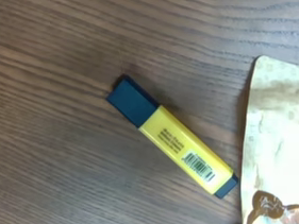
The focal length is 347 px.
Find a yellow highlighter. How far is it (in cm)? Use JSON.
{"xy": [171, 152], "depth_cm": 25.6}
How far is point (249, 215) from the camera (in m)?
0.26
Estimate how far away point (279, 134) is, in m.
0.23
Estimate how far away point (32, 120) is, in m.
0.28
